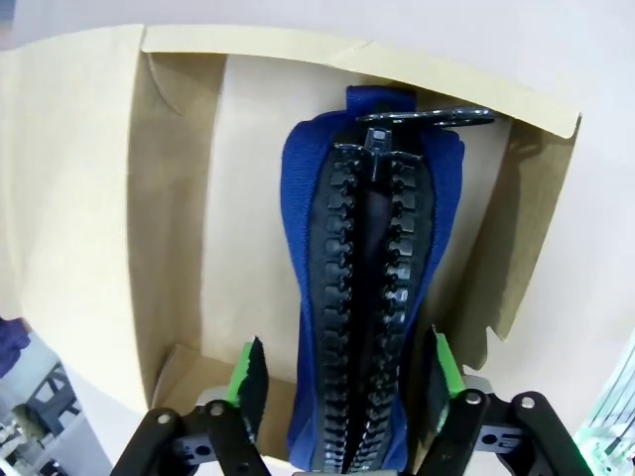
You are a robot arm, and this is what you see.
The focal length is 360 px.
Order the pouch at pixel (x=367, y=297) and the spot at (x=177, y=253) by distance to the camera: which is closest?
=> pouch at pixel (x=367, y=297)
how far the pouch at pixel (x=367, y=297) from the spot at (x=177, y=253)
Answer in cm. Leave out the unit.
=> 13.9
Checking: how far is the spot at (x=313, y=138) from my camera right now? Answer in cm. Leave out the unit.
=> 12.7
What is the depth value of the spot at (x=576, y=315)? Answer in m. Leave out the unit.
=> 0.215
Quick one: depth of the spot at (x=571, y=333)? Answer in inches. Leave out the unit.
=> 8.7
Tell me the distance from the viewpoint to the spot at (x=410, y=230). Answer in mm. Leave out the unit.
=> 118
